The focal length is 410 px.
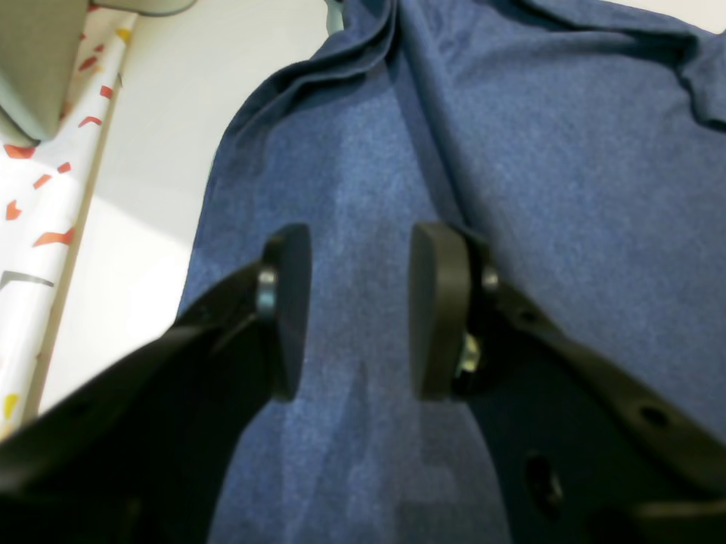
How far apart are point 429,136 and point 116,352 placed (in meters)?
0.208

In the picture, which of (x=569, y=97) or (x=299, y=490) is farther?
(x=569, y=97)

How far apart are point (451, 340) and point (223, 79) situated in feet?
0.784

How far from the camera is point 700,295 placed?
0.787ft

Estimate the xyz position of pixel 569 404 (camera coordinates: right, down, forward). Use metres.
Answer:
(0.034, 0.022, 0.065)

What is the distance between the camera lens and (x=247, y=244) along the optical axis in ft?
0.730

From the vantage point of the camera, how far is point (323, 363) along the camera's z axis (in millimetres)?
207

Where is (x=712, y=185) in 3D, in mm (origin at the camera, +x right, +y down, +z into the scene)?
(233, -58, 265)

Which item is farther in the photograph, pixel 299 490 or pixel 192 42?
pixel 192 42

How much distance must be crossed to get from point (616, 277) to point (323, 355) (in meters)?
0.178

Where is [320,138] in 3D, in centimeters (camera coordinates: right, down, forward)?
(-2.5, -7.8, 24.3)

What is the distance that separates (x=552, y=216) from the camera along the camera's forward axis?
24.8 centimetres

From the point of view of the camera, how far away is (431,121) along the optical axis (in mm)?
250

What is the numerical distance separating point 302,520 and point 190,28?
0.960 ft

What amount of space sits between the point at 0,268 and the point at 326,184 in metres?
0.166

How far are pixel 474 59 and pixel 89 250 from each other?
0.262 metres

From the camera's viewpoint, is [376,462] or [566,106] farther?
[566,106]

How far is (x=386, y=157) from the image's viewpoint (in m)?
0.244

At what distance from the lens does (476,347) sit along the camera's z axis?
0.304ft

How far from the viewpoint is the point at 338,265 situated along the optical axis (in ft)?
0.726

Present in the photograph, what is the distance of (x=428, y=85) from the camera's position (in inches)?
9.76
